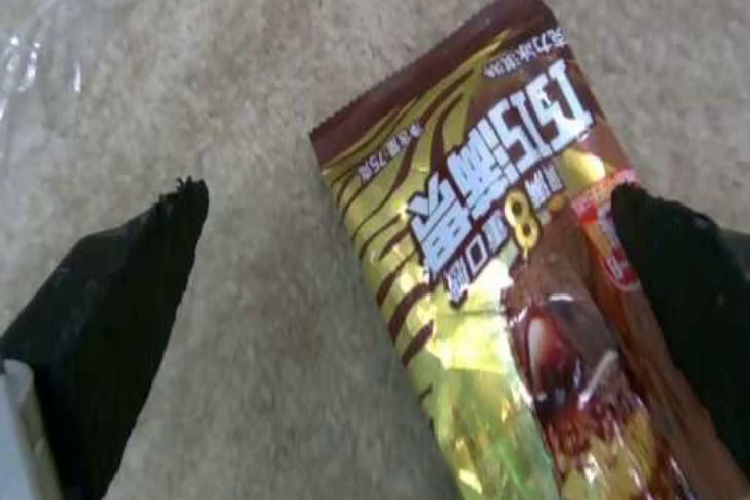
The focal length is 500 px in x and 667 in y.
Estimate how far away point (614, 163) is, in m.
0.12
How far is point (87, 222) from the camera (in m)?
0.17
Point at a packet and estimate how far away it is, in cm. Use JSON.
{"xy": [473, 170], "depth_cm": 12.5}
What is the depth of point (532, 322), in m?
0.11
